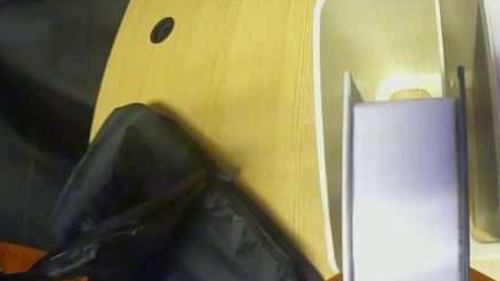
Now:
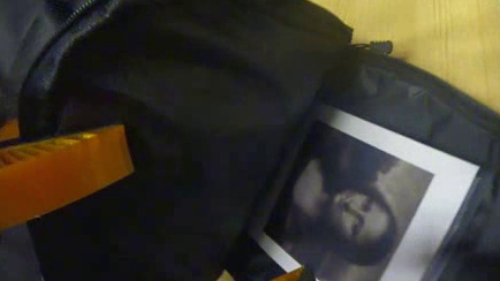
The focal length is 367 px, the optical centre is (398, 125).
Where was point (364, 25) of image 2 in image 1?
[233, 110]
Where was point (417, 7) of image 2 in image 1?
[278, 103]
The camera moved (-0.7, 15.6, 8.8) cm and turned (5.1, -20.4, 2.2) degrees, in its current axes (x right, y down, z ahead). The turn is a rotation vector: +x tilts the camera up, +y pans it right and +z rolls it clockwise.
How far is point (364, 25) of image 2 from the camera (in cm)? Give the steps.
Match in image 1: (233, 110)
Lens distortion: too large to triangulate
Depth by eye ≈ 40.8 cm
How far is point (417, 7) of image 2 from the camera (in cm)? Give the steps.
Match in image 1: (278, 103)
Lens distortion: too large to triangulate
Depth by eye ≈ 37.6 cm
